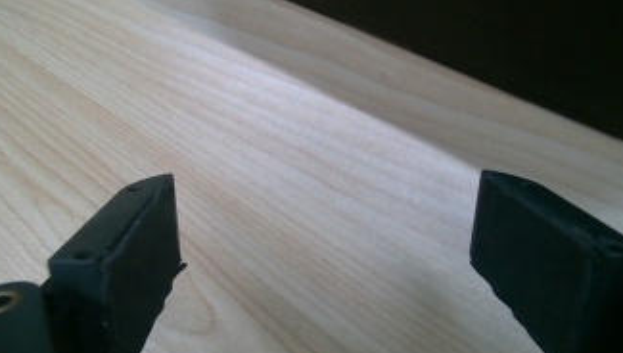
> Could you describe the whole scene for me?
The view looks down at a pale wood-grain surface with a soft patch of light and a shadow across it. Two dark gripper fingers reach in from the lower left and lower right, with nothing between them. A very dark area fills the upper right corner.
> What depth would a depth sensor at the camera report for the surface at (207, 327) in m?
0.121 m.
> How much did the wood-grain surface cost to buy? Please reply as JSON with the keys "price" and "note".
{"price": null, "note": "The photo doesn't show what the surface cost, so I can't tell."}
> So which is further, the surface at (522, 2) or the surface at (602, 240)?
The surface at (522, 2).
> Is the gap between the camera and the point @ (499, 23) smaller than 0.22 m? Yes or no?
Yes.
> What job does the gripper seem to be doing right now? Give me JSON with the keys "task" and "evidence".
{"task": "unclear", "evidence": "The fingers are apart over a bare surface and nothing is being held, so no particular task can be made out."}
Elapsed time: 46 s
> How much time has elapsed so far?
46 seconds
